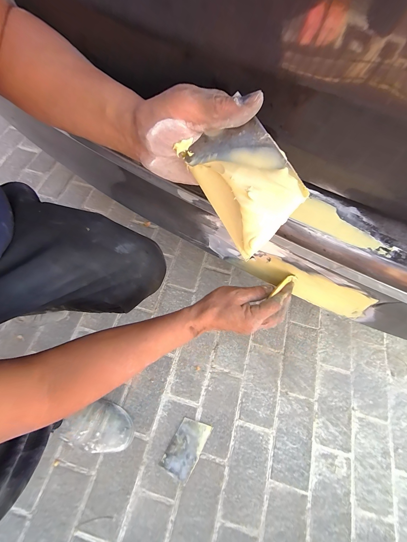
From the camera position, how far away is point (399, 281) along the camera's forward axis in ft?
0.828

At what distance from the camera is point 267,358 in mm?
643

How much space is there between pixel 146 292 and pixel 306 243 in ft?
1.033

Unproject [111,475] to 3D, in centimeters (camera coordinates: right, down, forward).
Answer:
(-21.3, 47.3, 51.3)

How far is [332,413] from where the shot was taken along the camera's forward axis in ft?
1.949

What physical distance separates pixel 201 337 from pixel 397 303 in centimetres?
47.6

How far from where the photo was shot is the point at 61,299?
37.5 cm

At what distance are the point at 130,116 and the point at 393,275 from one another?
0.331 m

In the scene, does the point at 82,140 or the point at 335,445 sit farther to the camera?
the point at 335,445

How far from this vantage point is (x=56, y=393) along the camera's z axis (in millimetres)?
279

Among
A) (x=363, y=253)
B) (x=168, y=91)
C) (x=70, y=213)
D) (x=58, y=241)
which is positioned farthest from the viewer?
(x=70, y=213)

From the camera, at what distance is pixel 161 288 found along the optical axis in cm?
70.4

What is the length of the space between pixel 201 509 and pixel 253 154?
713mm

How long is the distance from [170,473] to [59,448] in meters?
0.271

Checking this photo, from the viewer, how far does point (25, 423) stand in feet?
0.844

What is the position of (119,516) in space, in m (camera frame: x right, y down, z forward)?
(-0.183, 0.536, 0.485)

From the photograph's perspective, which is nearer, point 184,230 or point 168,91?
point 168,91

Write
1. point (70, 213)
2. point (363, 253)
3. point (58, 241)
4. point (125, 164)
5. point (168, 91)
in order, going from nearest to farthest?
point (168, 91) < point (363, 253) < point (125, 164) < point (58, 241) < point (70, 213)

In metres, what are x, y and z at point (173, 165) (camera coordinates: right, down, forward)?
(-0.034, -0.118, 0.250)

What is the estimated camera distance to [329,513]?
0.515 meters

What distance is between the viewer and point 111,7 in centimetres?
21.1

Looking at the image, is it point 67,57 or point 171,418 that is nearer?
point 67,57

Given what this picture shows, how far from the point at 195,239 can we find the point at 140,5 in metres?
0.288
